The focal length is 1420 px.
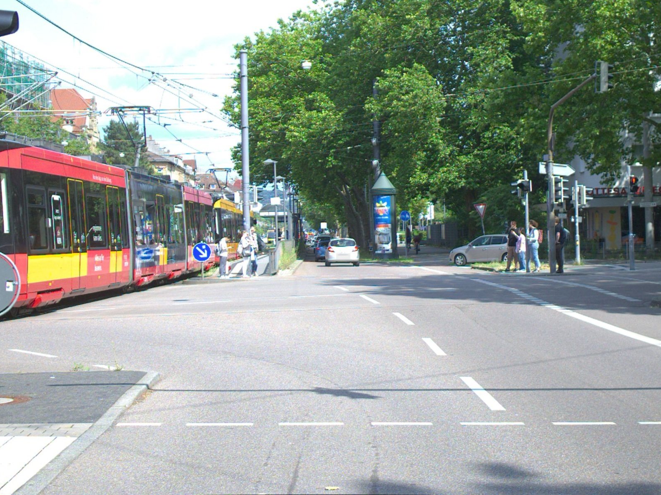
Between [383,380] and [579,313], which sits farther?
[579,313]

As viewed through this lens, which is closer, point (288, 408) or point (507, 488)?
point (507, 488)

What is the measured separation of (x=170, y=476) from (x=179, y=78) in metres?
41.5

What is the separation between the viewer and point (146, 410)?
11743 millimetres

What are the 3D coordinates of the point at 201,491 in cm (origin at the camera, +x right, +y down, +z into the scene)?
(-75, 141, 820)

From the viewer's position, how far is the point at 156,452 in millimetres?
9439

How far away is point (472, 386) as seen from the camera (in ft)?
45.4

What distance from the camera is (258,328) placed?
22.6 meters

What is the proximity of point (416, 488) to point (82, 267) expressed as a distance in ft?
72.6

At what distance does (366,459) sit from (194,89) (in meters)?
40.8

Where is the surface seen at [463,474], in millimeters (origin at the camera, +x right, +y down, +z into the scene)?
(815, 1390, 8712)

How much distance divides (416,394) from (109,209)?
69.8 feet

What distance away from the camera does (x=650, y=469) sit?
889 cm

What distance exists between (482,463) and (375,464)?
2.27 ft

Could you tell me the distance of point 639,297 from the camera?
31.4 metres

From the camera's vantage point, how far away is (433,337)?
21013 mm

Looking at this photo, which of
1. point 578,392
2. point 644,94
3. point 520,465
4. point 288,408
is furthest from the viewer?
point 644,94

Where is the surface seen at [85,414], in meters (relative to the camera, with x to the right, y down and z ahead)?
(-1.96, 1.33, 11.29)

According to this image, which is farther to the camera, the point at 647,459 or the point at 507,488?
the point at 647,459

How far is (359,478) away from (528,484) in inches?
39.7

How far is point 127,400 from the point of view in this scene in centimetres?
1209

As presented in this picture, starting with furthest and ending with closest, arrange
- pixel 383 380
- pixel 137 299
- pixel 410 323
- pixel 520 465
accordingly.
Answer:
pixel 137 299 > pixel 410 323 > pixel 383 380 > pixel 520 465

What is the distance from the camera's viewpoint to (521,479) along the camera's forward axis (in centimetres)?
863
